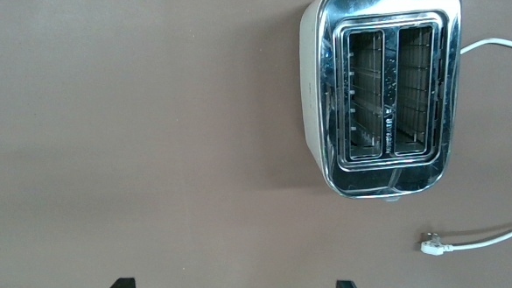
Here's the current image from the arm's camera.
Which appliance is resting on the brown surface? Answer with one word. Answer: Toaster
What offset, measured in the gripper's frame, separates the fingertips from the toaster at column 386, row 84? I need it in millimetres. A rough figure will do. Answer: right by 150 mm, up by 122 mm, forward by 220 mm
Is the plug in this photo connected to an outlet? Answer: No, the plug is lying loose on the surface.
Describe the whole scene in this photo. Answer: A two-slot toaster with a shiny metal top and pale sides sits on a plain brown surface, seen from above. Parts of a white cord are visible at the right, with its plug lying loose near the lower right. The left side of the surface is empty, and small dark tips show at the bottom edge.
